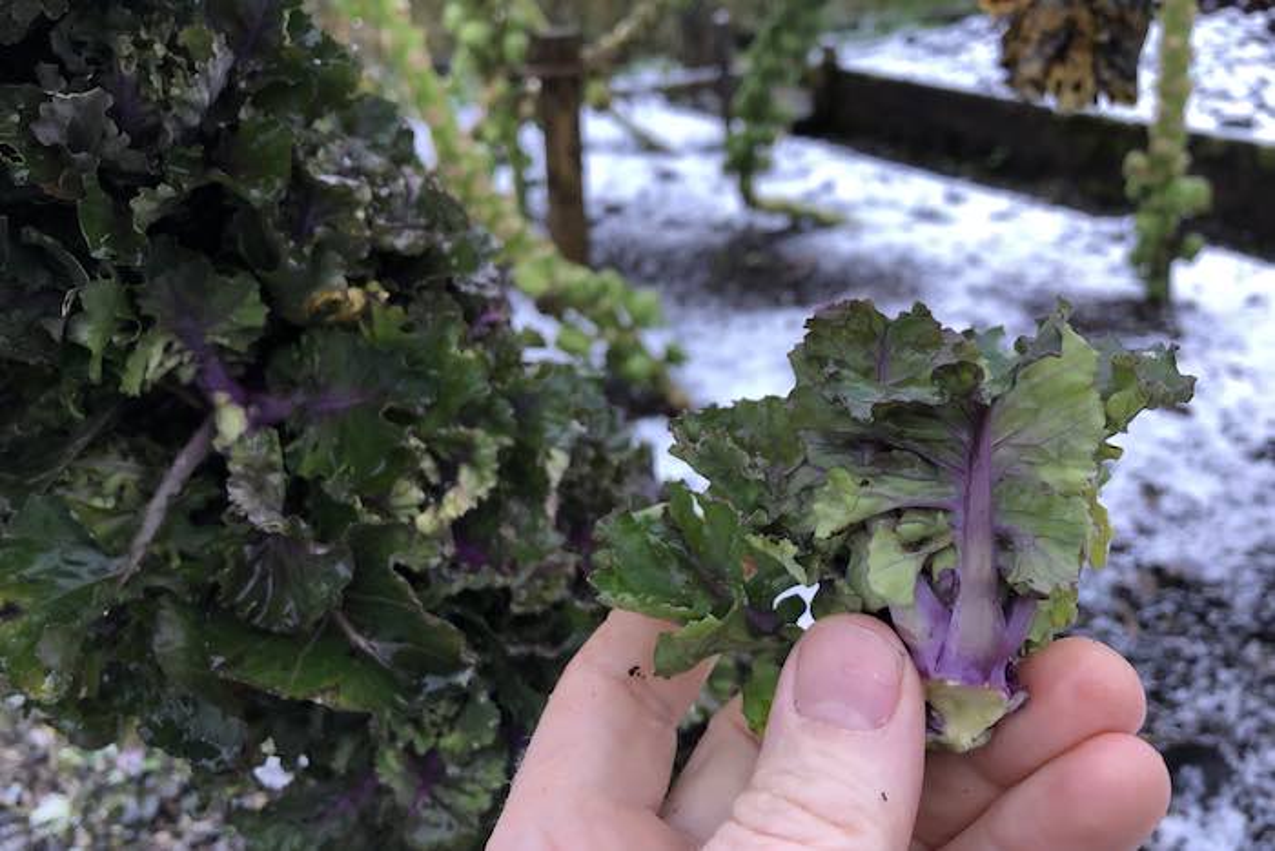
Query: What's the 3D distance the leafy vegetable near <893, 503> to the purple stem near <975, 571>?
Result: ~0.014 m.
Query: How wide must the gripper open to fit around the leafy vegetable near <893, 503>?
Result: ~0.082 m.
Query: Tell me how far into the scene the leafy vegetable near <893, 503> sits, measured from the camera.
Result: ~0.227 m.
